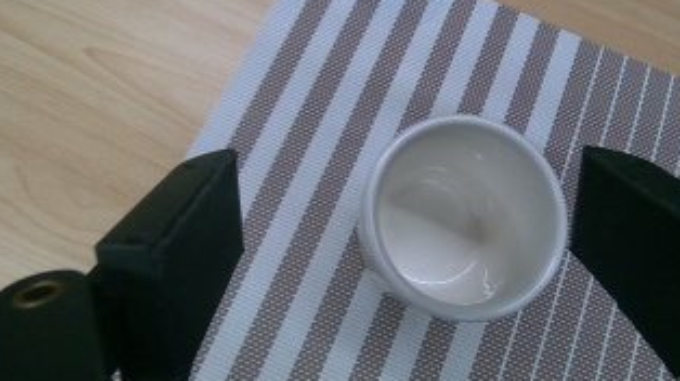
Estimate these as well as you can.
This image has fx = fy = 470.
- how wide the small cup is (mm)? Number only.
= 62
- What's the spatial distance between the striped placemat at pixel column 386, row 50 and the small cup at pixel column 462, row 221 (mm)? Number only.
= 91
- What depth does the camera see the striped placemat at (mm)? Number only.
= 233
